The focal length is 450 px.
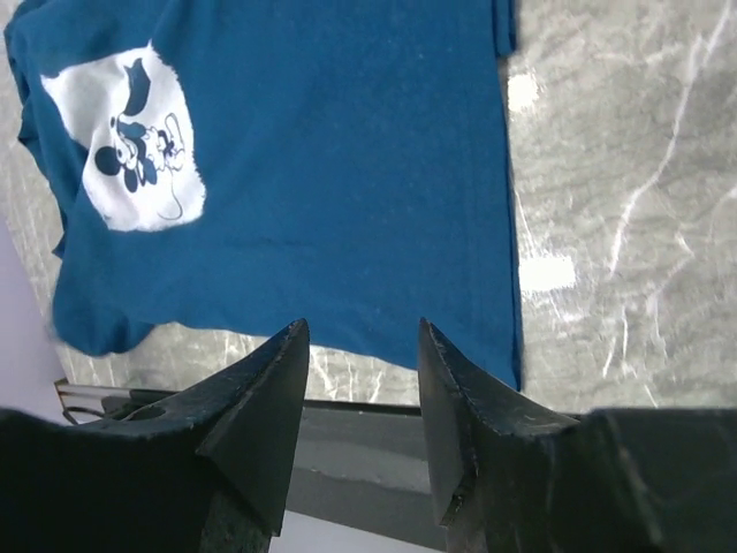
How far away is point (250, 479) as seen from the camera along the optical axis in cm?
8.5

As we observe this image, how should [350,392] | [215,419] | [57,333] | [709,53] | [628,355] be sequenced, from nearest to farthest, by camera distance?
[215,419], [709,53], [628,355], [350,392], [57,333]

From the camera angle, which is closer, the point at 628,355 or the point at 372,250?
the point at 628,355

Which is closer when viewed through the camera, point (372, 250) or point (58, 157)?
point (372, 250)

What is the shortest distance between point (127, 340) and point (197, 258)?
0.21 meters

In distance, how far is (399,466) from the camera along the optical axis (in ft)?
1.16

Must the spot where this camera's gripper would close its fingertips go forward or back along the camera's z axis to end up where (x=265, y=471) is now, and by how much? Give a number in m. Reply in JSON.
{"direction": "back", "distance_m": 0.053}

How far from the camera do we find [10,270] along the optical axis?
0.73 meters

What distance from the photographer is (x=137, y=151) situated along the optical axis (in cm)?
43.1

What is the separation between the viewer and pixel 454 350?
114 mm

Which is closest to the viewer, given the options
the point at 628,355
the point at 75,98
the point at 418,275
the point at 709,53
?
the point at 709,53

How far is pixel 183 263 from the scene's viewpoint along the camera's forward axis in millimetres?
440

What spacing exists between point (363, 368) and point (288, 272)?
0.315ft

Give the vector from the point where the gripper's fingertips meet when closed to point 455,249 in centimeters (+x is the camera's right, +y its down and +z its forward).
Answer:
(5.2, -3.4, 12.3)

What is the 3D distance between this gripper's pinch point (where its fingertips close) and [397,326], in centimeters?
16.7

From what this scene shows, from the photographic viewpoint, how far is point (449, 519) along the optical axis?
0.09 meters

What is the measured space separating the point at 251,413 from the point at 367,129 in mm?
229

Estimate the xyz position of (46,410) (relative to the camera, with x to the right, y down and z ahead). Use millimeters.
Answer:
(-560, 230, 757)

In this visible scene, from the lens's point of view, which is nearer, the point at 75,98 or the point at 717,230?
the point at 717,230

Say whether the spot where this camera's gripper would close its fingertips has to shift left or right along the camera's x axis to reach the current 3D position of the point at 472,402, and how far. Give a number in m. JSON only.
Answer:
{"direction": "right", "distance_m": 0.022}

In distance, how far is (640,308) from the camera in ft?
0.74

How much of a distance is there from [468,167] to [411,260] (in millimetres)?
71

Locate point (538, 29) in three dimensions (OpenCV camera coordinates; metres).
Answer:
(0.077, -0.117, 0.214)

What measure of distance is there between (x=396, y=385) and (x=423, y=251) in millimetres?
108

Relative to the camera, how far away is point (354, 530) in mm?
413

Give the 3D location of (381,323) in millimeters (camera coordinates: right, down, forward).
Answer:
(3, 34, 322)

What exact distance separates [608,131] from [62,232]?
0.64 metres
